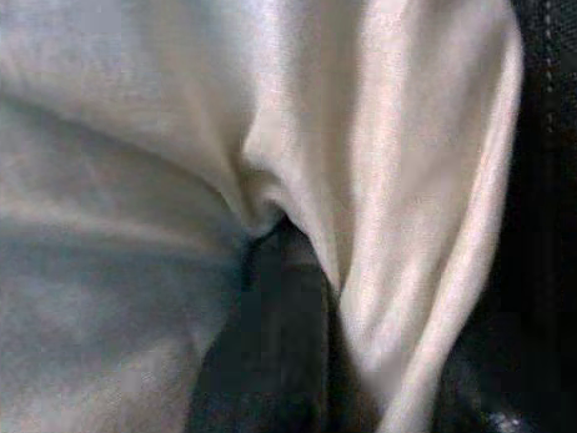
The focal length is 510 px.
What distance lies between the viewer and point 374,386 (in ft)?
0.217

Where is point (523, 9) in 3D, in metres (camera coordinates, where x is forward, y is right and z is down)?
(0.072, 0.035, -0.030)

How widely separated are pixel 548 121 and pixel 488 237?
0.022m

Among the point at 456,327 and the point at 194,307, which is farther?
the point at 194,307

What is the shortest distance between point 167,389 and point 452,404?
1.75 inches

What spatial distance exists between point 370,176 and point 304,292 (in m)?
0.018

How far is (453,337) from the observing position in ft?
0.208

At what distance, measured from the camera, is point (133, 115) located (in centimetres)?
7.2

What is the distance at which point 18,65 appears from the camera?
69 millimetres

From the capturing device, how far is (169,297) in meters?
0.085

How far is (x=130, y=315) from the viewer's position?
83 mm

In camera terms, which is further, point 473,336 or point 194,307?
point 194,307

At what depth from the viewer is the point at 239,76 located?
73 millimetres

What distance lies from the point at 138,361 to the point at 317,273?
0.107 ft

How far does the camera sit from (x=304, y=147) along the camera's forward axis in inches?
2.77

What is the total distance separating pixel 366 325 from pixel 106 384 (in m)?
0.041

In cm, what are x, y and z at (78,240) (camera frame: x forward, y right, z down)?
(7.8, -3.1, 0.4)

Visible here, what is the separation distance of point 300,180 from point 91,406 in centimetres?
4.6

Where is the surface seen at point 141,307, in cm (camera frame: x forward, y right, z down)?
(8.4, -2.3, 1.5)

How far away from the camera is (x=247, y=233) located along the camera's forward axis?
85 mm
